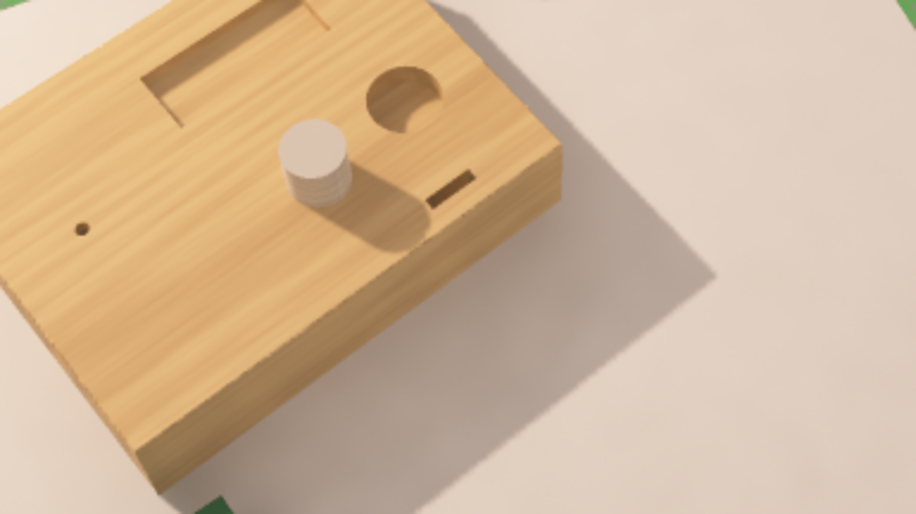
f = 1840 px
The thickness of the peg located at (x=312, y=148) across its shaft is 0.8in.
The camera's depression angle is 64°.
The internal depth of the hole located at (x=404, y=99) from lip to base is 0.4in.
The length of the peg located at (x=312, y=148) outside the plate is 0.7in.
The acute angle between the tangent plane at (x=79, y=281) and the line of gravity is 90°.
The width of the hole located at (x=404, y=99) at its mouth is 0.9in.
